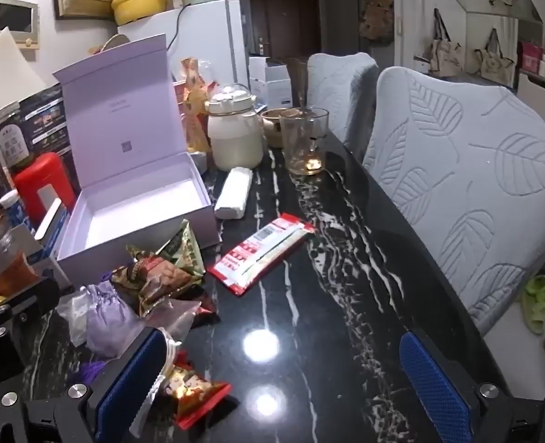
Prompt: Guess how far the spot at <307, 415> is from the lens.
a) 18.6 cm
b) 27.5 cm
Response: a

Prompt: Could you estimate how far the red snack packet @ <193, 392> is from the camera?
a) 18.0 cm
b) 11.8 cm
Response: a

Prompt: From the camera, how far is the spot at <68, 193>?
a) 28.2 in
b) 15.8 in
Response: b

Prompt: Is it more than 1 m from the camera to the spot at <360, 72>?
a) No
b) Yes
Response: a

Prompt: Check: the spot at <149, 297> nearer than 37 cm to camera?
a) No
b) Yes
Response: b

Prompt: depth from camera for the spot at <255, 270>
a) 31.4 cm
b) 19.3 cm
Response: a

